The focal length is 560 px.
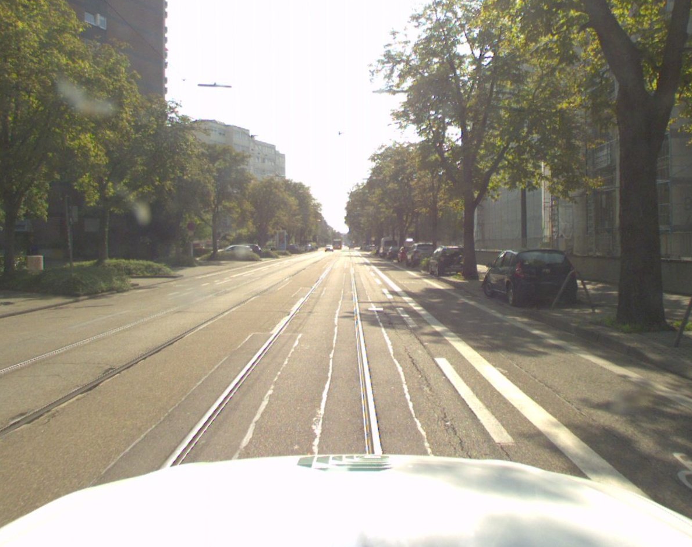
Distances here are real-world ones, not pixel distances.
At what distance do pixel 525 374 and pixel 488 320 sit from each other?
17.4ft

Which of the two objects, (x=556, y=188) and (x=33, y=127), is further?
(x=556, y=188)

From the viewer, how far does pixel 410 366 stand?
7256 millimetres

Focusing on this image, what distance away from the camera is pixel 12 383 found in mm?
6382

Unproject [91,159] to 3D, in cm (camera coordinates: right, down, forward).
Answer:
(-1002, -443, 2180)

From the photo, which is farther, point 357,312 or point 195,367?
point 357,312

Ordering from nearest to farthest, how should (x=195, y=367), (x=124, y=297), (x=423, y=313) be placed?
(x=195, y=367), (x=423, y=313), (x=124, y=297)

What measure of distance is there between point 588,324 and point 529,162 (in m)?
12.0

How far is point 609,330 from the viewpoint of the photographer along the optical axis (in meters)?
9.86

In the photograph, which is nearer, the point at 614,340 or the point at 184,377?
the point at 184,377

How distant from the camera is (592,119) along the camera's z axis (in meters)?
12.4

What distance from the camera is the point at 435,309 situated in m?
13.9

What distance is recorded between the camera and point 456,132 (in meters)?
23.4

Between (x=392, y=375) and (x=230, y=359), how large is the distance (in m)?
2.22

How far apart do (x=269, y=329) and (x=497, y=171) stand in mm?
17576

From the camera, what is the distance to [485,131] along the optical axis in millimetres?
20913

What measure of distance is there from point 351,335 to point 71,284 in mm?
11936

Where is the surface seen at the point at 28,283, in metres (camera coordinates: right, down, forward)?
(-10.66, 0.33, 18.80)

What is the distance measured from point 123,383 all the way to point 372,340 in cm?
405

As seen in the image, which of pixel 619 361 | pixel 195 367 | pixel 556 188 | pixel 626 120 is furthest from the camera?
pixel 556 188

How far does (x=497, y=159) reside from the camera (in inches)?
944

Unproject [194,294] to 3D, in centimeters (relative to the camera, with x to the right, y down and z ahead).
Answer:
(-501, 66, 1861)

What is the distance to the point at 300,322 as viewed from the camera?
1127 centimetres
